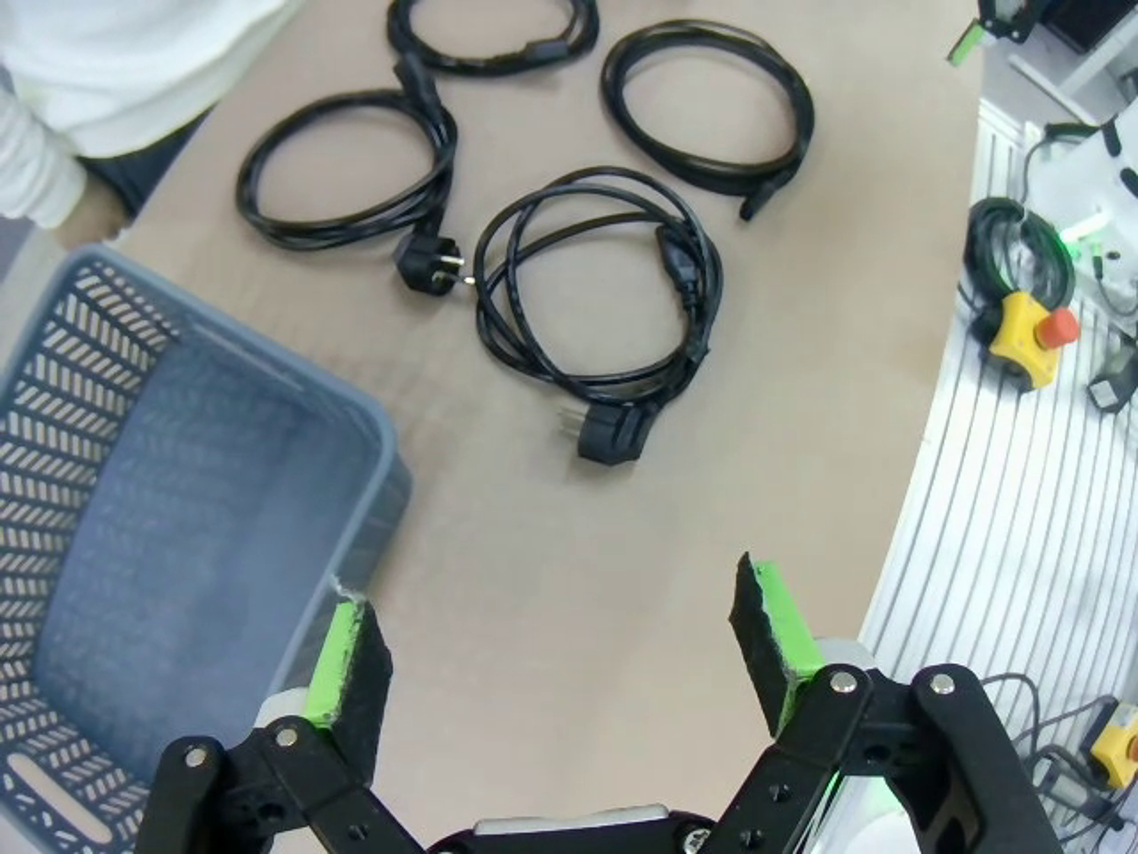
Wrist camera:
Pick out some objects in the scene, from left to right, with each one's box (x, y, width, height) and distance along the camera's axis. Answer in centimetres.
- blue plastic basket: [0, 247, 411, 607]; 36.2 cm
- coiled black power cable: [235, 57, 229, 238]; 37.5 cm
- coiled black power cable: [388, 0, 211, 78]; 44.0 cm
- coiled black power cable: [473, 167, 251, 299]; 37.4 cm
- coiled black power cable: [601, 20, 215, 201]; 43.3 cm
- coiled black power cable: [966, 197, 110, 114]; 61.0 cm

